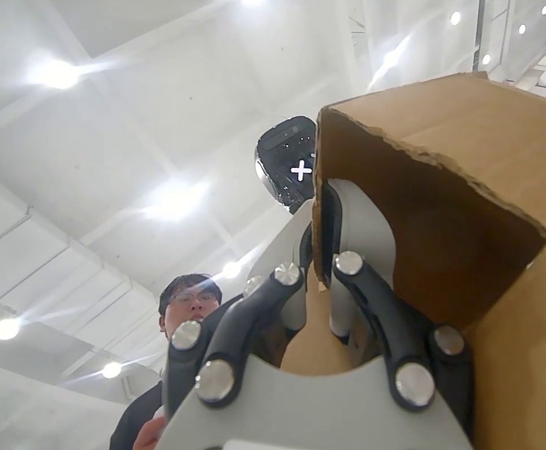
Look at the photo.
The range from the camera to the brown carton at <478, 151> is 2.8 inches.
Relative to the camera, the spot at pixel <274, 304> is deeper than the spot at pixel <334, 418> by 1.1 inches.
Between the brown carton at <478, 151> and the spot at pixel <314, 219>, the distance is 2.4 inches.
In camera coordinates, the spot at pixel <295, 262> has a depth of 3.8 inches.
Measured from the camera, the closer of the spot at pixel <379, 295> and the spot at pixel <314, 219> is the spot at pixel <379, 295>.
